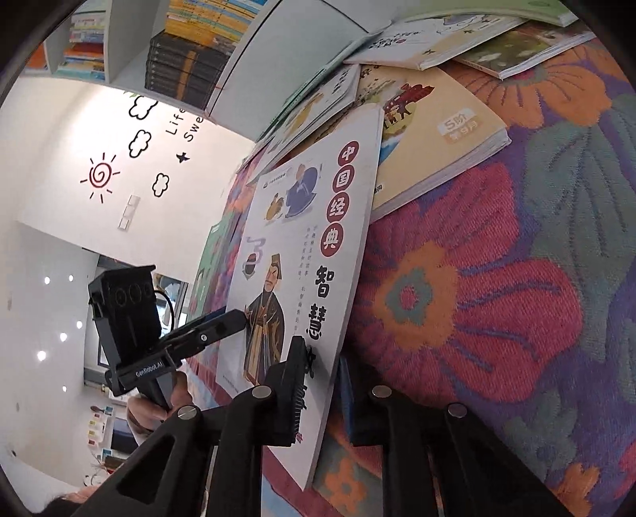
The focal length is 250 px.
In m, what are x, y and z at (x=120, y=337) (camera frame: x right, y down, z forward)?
(-0.185, 0.051, 0.166)

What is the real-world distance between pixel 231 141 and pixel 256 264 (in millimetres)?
1909

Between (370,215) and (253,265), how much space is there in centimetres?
12.8

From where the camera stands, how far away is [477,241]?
0.247ft

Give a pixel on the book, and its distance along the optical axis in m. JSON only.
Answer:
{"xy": [301, 254], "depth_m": 0.150}

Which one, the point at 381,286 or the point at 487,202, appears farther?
the point at 381,286

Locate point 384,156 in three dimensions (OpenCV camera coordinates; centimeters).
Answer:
(3.5, -6.7, 11.6)

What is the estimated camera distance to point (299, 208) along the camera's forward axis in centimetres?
16.7

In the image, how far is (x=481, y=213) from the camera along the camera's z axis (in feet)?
0.248

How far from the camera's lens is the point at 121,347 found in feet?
0.538

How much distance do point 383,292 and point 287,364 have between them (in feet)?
0.170

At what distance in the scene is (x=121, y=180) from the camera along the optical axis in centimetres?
118.5

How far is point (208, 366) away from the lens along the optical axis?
11.29 inches

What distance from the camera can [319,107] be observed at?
188 mm

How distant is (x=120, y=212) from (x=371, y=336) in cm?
185.0

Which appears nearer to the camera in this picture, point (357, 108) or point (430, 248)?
point (430, 248)

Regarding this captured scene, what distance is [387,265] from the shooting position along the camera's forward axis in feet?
0.355

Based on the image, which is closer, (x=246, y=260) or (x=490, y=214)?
(x=490, y=214)
